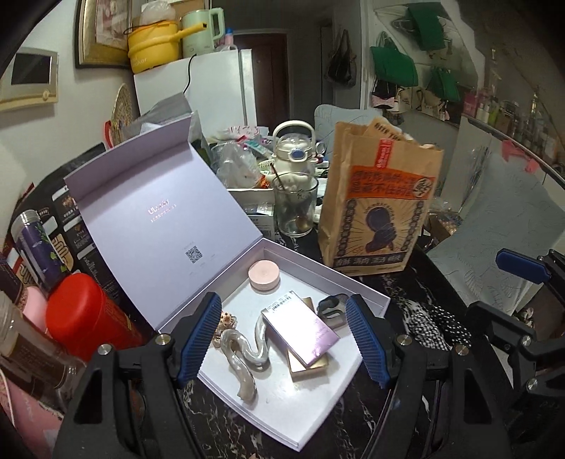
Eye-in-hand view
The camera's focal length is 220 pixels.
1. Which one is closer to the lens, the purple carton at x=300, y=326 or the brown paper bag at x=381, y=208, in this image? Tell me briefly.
Closer: the purple carton
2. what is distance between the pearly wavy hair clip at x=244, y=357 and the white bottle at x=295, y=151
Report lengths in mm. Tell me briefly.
I get 383 mm.
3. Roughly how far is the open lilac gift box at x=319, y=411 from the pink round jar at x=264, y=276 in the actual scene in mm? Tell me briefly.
It's about 217 mm.
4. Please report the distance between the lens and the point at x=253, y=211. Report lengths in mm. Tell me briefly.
Close to 389 mm.
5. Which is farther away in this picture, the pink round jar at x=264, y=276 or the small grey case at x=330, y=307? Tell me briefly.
The more distant is the pink round jar.
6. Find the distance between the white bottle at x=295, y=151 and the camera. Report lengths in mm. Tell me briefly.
That's 421 mm.
